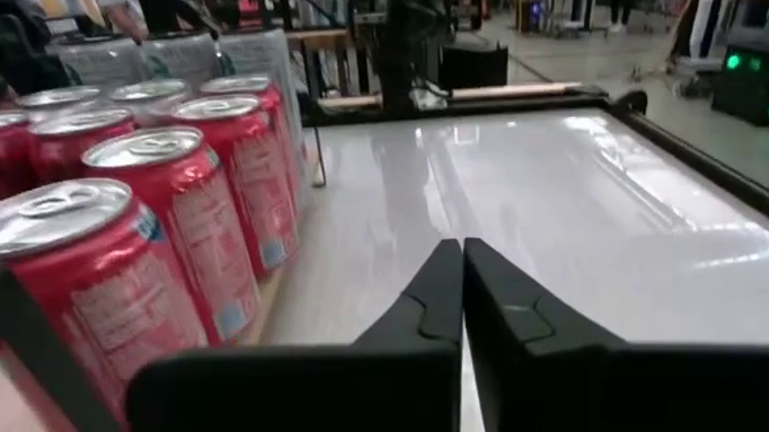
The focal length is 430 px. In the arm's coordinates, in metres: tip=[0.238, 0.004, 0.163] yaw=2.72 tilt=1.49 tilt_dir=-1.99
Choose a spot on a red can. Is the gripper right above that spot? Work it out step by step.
Red can: pixel (162, 160)
Going straight down, the gripper lands: below the image
Offset right in the image: about -0.131 m
Offset up in the image: about 0.096 m
Image right, in the arm's axes = (cos(yaw), sin(yaw)) = (cos(2.72), sin(2.72)) = (-0.912, 0.409)
Image up, in the arm's axes = (-sin(yaw), cos(yaw)) = (-0.409, -0.912)
Move = offset right * image right + offset up * image up = -0.131 * (-0.912, 0.409) + 0.096 * (-0.409, -0.912) = (0.080, -0.141) m
Target = tip + move = (0.238, 0.004) + (0.080, -0.141) = (0.318, -0.137) m
Length of the move = sqrt(0.080^2 + (-0.141)^2) = 0.162 m
Lined up (within 0.02 m)? 0.162 >= 0.02, so no
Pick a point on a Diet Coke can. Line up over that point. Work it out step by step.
Diet Coke can: pixel (231, 118)
Going straight down, the gripper lands: below the image
Offset right in the image: about -0.125 m
Offset up in the image: about 0.165 m
Image right, in the arm's axes = (cos(yaw), sin(yaw)) = (cos(2.72), sin(2.72)) = (-0.912, 0.409)
Image up, in the arm's axes = (-sin(yaw), cos(yaw)) = (-0.409, -0.912)
Move = offset right * image right + offset up * image up = -0.125 * (-0.912, 0.409) + 0.165 * (-0.409, -0.912) = (0.047, -0.202) m
Target = tip + move = (0.238, 0.004) + (0.047, -0.202) = (0.285, -0.198) m
Length of the move = sqrt(0.047^2 + (-0.202)^2) = 0.207 m
Lined up already (within 0.02 m)? 0.207 >= 0.02, so no
